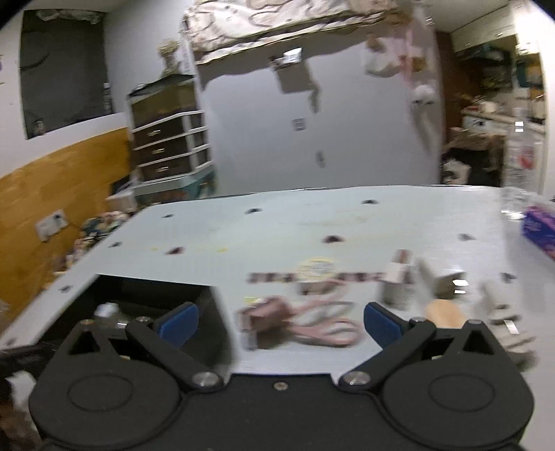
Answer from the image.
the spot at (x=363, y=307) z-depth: 0.271 metres.
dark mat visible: False.
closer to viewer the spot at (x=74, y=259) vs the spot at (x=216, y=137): The spot at (x=74, y=259).
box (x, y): (x=156, y=294)
